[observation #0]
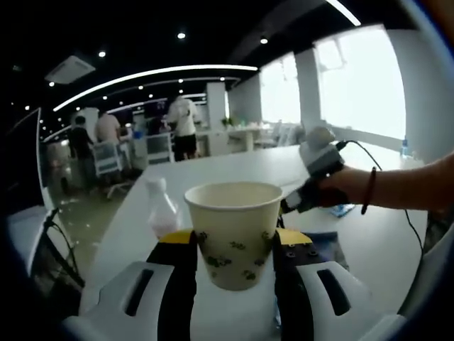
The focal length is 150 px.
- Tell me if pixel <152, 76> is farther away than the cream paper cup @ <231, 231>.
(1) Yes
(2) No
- (1)
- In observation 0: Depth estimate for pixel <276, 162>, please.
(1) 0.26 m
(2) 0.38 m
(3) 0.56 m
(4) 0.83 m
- (4)
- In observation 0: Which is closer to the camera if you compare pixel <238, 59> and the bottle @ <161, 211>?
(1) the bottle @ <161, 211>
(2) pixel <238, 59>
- (1)
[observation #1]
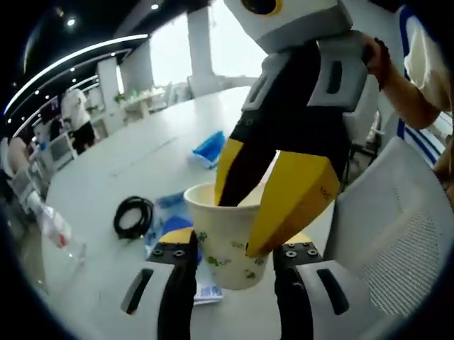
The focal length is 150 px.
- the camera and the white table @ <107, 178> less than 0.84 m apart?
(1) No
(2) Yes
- (2)
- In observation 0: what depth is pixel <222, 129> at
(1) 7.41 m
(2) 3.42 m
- (2)
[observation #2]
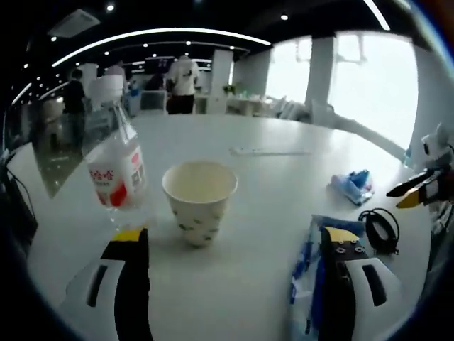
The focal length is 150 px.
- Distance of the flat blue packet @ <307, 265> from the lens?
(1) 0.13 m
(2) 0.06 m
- (1)
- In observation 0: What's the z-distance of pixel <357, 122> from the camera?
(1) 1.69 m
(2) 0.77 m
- (1)
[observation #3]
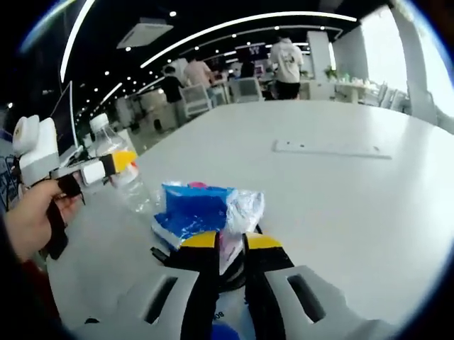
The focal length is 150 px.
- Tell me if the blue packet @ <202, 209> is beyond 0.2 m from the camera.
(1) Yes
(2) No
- (2)
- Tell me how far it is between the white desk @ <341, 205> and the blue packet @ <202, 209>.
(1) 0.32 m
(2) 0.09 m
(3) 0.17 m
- (3)
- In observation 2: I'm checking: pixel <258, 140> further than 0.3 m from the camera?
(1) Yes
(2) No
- (1)
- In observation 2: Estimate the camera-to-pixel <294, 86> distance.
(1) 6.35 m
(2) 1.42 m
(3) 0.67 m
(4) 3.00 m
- (4)
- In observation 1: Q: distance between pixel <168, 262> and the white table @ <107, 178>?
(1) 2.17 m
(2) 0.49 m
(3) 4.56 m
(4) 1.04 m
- (2)
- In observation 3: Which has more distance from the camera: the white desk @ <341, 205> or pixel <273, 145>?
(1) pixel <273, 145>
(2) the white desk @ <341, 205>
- (1)
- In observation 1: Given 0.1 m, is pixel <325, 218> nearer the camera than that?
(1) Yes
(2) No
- (2)
